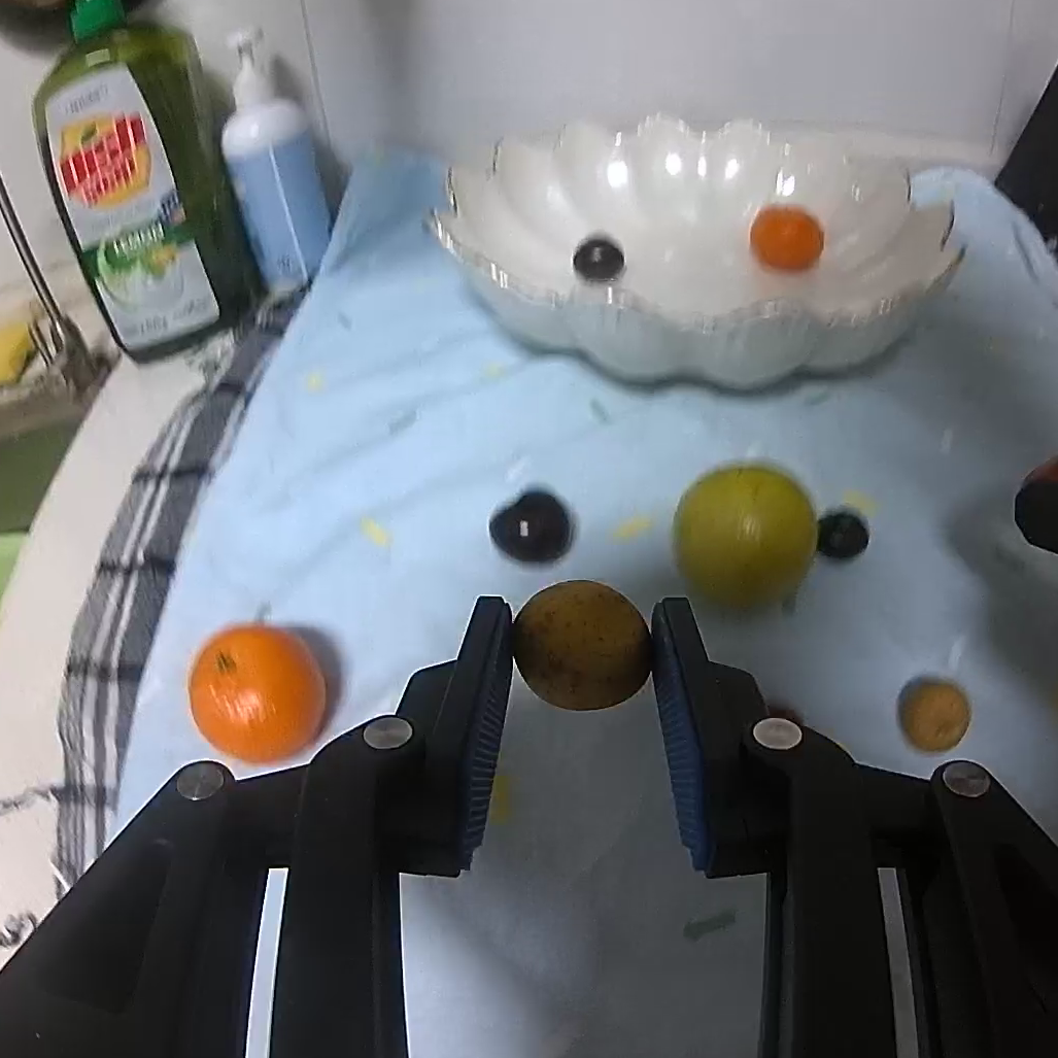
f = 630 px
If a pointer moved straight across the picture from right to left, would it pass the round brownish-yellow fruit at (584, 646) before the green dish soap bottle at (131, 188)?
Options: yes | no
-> yes
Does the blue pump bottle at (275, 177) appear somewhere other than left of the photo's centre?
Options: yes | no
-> no
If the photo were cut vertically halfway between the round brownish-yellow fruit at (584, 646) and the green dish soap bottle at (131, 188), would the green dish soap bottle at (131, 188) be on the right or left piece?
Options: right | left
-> left
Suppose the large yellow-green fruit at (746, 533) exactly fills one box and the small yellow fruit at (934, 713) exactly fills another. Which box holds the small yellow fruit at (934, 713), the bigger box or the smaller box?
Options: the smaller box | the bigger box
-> the smaller box
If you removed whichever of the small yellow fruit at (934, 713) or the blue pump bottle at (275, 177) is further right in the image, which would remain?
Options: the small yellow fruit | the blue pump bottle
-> the blue pump bottle
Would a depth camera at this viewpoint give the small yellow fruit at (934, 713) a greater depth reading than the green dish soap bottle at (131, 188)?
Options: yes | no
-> no
